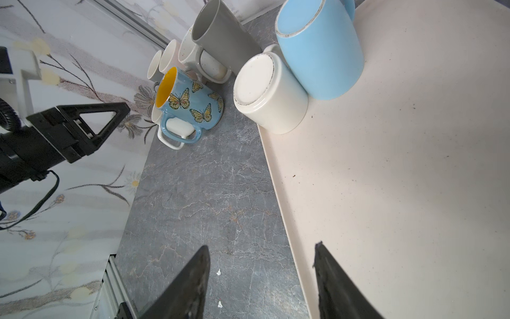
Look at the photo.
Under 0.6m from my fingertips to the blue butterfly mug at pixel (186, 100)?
yes

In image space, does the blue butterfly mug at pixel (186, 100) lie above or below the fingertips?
above

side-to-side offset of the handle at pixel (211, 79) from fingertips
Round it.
0.10m to the left

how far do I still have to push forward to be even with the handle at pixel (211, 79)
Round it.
0.32m

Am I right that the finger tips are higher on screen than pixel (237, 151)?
no

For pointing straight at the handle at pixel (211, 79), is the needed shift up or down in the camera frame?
up

